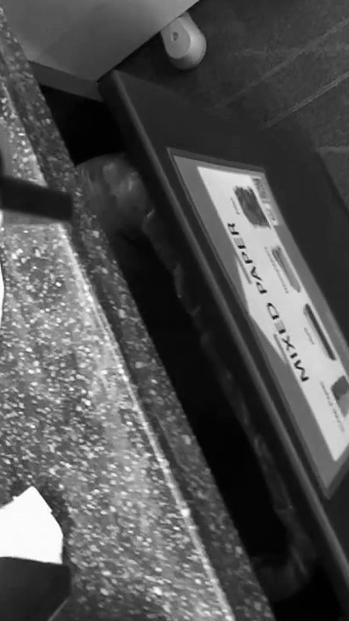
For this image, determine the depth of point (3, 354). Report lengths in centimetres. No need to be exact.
Roughly 33 cm.
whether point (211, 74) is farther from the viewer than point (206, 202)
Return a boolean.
True
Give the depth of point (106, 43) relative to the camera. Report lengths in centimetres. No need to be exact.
110 cm.
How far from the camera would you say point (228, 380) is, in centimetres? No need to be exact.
I'd estimate 48 cm.
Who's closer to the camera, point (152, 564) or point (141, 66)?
Should be point (152, 564).
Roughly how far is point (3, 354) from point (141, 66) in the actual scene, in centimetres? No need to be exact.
Somewhere around 102 cm.
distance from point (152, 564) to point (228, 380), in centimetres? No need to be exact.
My estimate is 19 cm.
